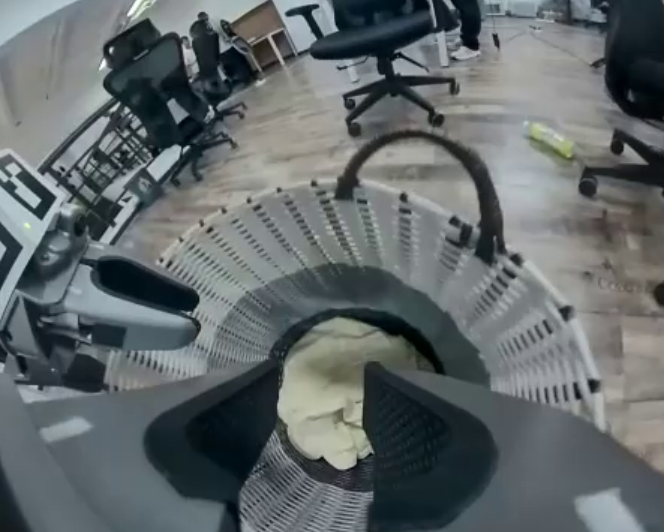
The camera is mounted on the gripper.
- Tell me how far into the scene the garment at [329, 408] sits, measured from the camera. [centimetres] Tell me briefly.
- Roughly 35.2 centimeters.
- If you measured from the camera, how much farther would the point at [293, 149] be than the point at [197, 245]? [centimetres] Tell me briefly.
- The point at [293, 149] is farther by 89.2 centimeters.
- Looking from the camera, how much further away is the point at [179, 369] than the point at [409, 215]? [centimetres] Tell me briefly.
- My estimate is 7.6 centimeters.
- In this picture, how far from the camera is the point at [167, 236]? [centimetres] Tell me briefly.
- 121.2 centimeters, roughly.
